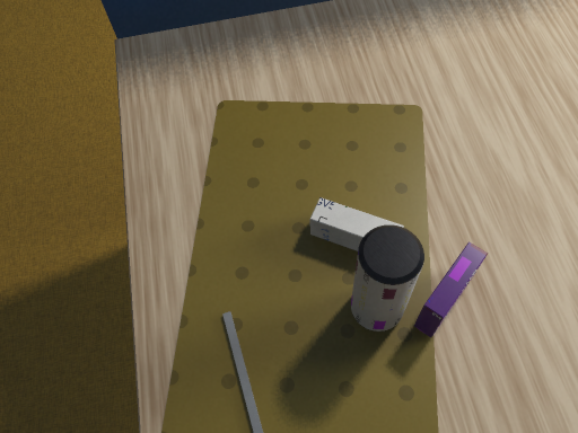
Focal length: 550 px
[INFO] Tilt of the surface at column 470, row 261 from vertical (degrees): 90
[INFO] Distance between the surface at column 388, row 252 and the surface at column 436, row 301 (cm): 9
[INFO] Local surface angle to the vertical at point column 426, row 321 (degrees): 0
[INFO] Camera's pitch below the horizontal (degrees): 61
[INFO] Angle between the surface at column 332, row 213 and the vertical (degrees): 90
